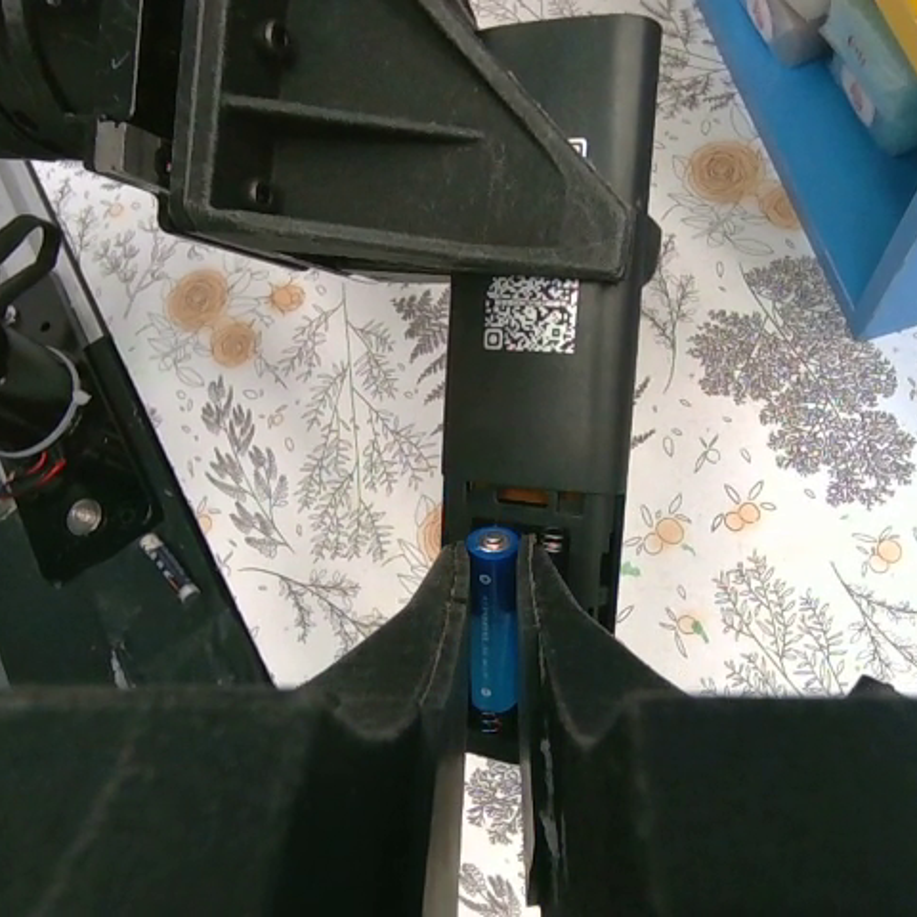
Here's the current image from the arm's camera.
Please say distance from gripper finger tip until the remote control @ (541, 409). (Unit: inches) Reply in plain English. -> From the end effector fingertips to the remote control @ (541, 409) it is 1.2 inches.
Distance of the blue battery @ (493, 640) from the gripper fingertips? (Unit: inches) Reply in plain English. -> The separation between the fingertips and the blue battery @ (493, 640) measures 0.6 inches.
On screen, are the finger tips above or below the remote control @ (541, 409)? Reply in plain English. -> The finger tips appear below the remote control @ (541, 409) in the image.
